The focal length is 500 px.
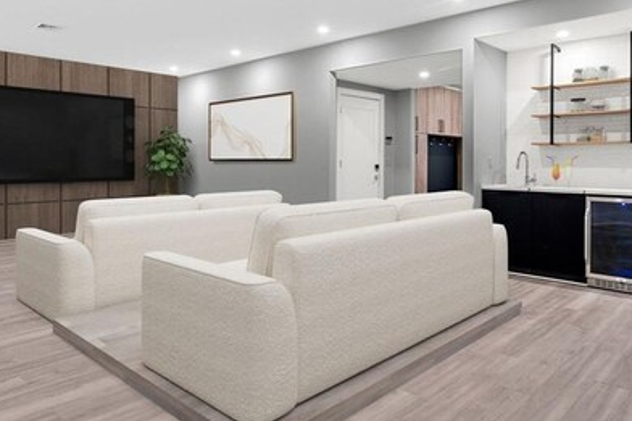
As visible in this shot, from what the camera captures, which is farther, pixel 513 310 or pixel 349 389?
pixel 513 310

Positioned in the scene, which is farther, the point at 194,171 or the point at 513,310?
the point at 194,171

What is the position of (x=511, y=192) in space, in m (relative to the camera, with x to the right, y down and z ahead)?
(1.86, -0.17, 4.63)

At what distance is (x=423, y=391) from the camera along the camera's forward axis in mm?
2378

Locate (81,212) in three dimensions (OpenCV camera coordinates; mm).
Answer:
(-1553, -5, 3478)

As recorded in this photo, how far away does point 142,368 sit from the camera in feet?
8.25

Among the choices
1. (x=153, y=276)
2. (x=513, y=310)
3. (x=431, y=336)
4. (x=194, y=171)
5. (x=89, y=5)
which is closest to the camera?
(x=153, y=276)

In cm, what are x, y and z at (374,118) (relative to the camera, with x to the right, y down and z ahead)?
(94, -146, 775)

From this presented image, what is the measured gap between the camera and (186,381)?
2255 millimetres

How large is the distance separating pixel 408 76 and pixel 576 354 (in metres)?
4.77

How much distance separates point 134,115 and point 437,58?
5202 mm

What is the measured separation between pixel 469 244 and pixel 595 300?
1552mm

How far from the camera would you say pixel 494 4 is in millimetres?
4490

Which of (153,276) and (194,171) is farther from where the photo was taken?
(194,171)

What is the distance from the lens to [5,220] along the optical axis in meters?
7.16

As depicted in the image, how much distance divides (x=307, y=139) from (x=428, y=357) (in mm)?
4399

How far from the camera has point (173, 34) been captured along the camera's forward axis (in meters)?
5.99

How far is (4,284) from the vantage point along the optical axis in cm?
459

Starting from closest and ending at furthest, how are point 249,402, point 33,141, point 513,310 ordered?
point 249,402 < point 513,310 < point 33,141

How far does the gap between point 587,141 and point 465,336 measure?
282 centimetres

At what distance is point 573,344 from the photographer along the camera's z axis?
294 cm

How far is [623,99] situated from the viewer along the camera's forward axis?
14.5 feet

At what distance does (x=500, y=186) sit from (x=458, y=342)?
7.82 ft
